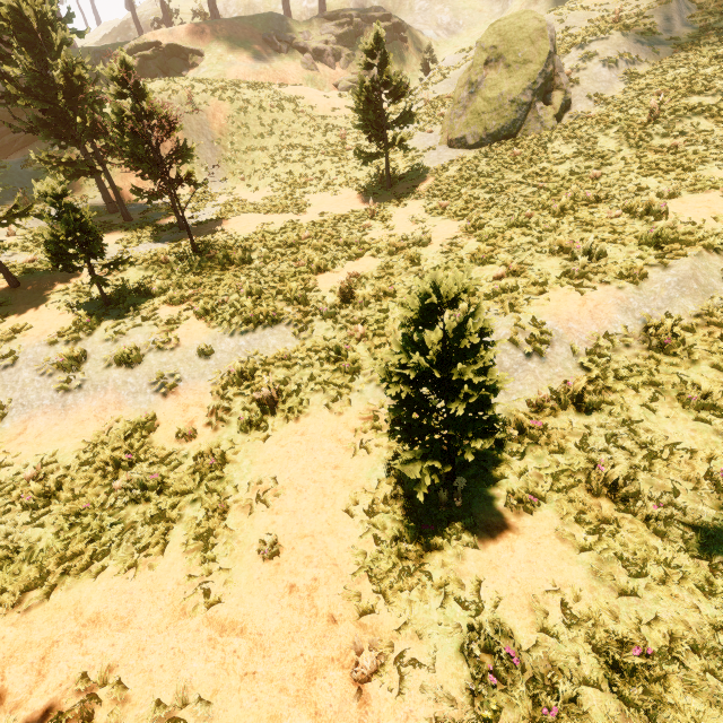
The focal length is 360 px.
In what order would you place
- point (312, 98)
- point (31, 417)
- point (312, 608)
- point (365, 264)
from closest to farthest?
point (312, 608) < point (31, 417) < point (365, 264) < point (312, 98)

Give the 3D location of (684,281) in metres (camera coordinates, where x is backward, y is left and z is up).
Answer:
(-7.12, -6.36, 1.57)

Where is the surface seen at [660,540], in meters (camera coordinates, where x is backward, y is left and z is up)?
(-4.61, -3.81, -2.29)

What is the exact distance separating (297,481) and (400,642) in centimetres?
306

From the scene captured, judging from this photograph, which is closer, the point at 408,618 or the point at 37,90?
the point at 408,618

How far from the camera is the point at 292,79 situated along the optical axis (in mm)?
32531

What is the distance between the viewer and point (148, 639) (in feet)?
16.0

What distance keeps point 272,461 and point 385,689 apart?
4096 mm

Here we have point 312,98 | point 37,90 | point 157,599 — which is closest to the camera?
point 157,599

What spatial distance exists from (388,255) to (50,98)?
1766 centimetres

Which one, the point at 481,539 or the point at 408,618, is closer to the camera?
the point at 408,618

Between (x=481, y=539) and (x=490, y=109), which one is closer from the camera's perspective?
(x=481, y=539)

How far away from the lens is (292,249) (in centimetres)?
1360

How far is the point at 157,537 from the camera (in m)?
6.08

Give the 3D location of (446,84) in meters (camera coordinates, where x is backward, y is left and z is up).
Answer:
(-24.44, -5.77, 18.75)

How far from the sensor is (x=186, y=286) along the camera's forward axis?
39.7 feet

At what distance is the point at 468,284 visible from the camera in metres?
3.95

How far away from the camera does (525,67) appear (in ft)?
52.7

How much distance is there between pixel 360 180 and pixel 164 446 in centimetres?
1774

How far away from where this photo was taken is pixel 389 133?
2292 cm

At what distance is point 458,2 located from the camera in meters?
42.9

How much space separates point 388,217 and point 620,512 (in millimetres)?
13348

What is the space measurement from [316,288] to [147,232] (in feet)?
35.5
